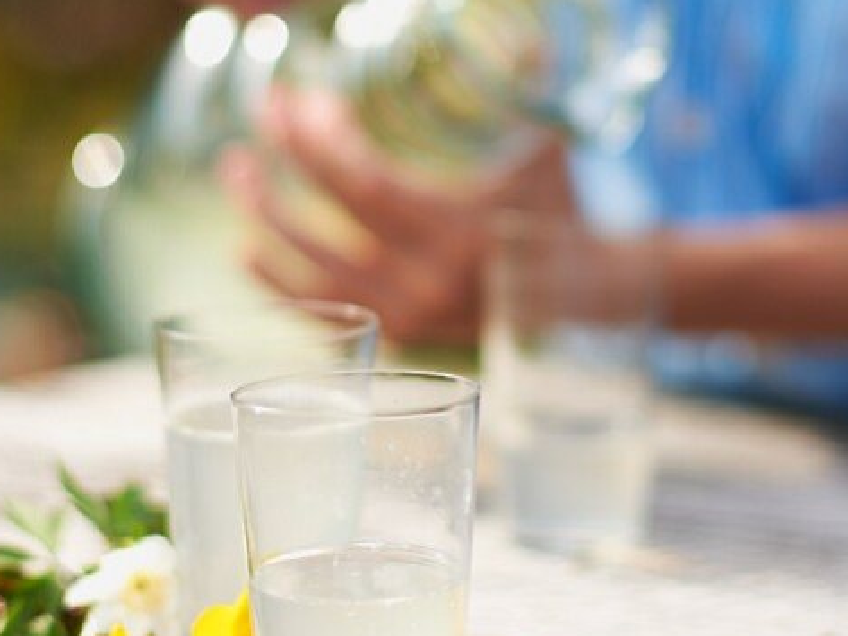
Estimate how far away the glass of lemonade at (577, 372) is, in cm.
129.1
